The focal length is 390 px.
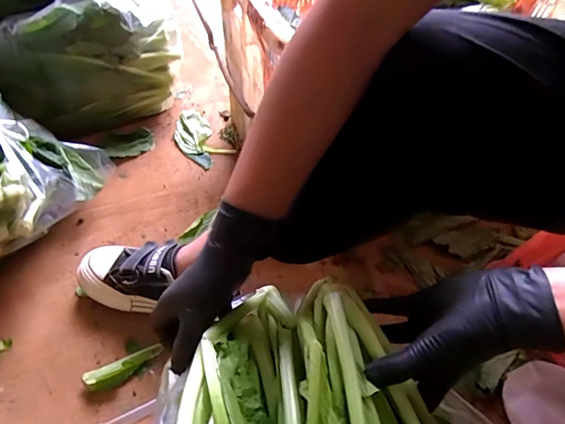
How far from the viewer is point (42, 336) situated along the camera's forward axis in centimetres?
54.0

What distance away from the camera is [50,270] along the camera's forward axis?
0.606 m

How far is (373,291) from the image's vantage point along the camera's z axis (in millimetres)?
643

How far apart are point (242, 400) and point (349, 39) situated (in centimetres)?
28.4

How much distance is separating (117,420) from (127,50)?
0.659 m

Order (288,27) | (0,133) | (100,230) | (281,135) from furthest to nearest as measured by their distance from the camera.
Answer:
(100,230) > (0,133) > (288,27) > (281,135)

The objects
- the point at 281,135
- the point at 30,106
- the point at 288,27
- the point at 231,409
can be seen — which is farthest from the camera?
the point at 30,106

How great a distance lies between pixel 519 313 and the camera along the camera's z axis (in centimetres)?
27.5

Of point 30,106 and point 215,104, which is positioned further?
point 215,104

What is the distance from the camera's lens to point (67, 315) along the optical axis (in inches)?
22.50

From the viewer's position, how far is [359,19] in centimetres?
27.9

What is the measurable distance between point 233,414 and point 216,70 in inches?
37.64

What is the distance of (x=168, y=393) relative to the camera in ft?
1.211

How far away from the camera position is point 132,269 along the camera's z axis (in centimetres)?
52.2

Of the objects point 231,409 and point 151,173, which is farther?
point 151,173

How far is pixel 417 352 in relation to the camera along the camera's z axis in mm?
288

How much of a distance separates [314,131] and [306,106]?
2.3 centimetres

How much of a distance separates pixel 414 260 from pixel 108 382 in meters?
0.511

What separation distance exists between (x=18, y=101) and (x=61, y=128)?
3.65 inches

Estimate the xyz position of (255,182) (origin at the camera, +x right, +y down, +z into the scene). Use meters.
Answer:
(-0.023, -0.025, 0.321)

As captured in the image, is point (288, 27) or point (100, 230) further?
point (100, 230)

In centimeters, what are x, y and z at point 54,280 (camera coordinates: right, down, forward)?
(-36.9, 11.1, 59.6)

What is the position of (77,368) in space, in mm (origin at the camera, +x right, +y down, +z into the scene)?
(-285, 217, 515)
